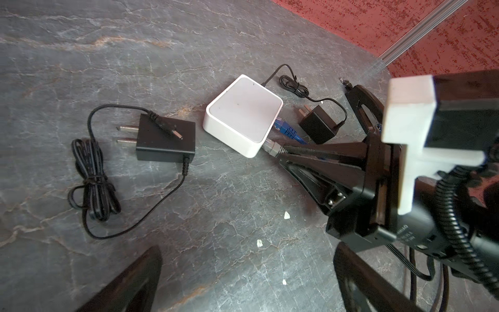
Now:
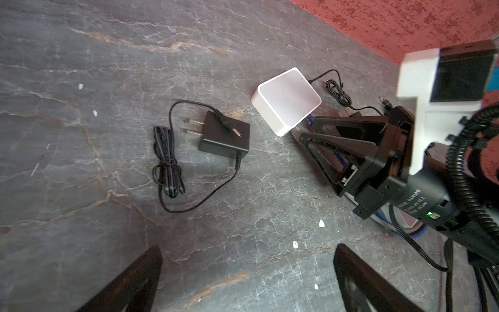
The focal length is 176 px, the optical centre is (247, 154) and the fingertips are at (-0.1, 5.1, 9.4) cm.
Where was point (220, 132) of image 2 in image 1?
[159, 136]
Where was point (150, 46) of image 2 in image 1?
[66, 44]
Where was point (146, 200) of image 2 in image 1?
[70, 229]
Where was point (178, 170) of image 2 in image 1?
[109, 187]
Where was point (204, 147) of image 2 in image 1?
[142, 155]
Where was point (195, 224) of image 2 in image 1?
[138, 245]
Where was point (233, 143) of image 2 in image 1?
[175, 146]
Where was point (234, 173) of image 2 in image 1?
[181, 179]
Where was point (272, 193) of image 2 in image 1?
[230, 194]
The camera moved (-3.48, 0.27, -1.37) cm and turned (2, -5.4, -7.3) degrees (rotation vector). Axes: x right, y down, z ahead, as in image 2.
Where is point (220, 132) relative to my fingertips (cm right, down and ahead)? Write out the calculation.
Same point in image 1: (159, 136)
Lens distortion: small
Without the rotation = (159, 136) rotated by (-2, 5.4, 7.3) degrees = (182, 133)
Disparity in x = 182 - 220 = -38 px
Pixels from centre = 182 - 247 = -65 px
Depth = (focal length * move right - pixels from centre * move ahead) / disparity = (176 * (-3.48) - (-65) * (-1.37)) / (-38) = (-612.48 - 89.05) / (-38) = -701.53 / (-38) = 18.5 cm
Right of the camera = (x - centre x) * depth / focal length = (220 - 247) * 18.5 / 176 = -2.8 cm
Down from the camera = (y - centre y) * depth / focal length = (132 - 154) * 18.5 / 176 = -2.3 cm
Offset = (right, down, depth) - fingertips = (-2.8, -2.3, 18.5) - (-0.1, 5.1, 9.4) = (-2.7, -7.4, 9.1) cm
Would closing now pinch that exact spot? no
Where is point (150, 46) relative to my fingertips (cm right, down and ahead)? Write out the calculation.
Same point in image 1: (66, 44)
Lens distortion: small
Without the rotation = (66, 44) rotated by (-2, 5.4, 7.3) degrees = (113, 42)
Disparity in x = 113 - 150 = -37 px
Pixels from centre = 113 - 247 = -134 px
Depth = (focal length * move right - pixels from centre * move ahead) / disparity = (176 * (-3.48) - (-134) * (-1.37)) / (-37) = (-612.48 - 183.58) / (-37) = -796.06 / (-37) = 21.5 cm
Right of the camera ≈ -11.9 cm
Down from the camera ≈ -12.4 cm
Offset = (right, down, depth) - fingertips = (-11.9, -12.4, 21.5) - (-0.1, 5.1, 9.4) = (-11.8, -17.5, 12.1) cm
Would closing now pinch that exact spot? no
